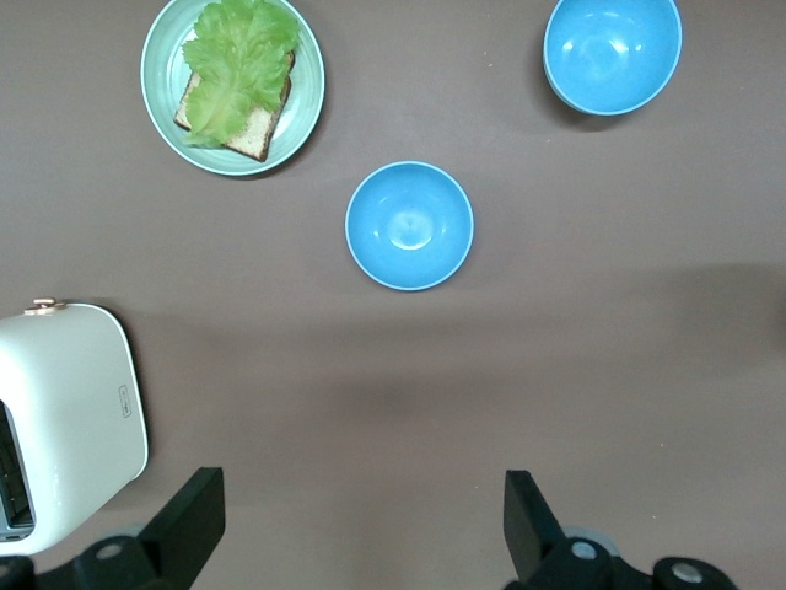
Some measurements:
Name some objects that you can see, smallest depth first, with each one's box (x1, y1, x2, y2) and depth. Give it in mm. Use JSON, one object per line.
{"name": "white toaster", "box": [0, 299, 149, 556], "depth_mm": 472}
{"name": "green lettuce leaf", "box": [183, 0, 300, 146], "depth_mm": 496}
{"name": "blue bowl", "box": [544, 0, 682, 116], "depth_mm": 509}
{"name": "light green plate", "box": [140, 0, 325, 176], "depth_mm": 518}
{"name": "bread slice", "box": [174, 52, 295, 162], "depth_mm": 523}
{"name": "blue bowl", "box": [345, 161, 474, 290], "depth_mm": 538}

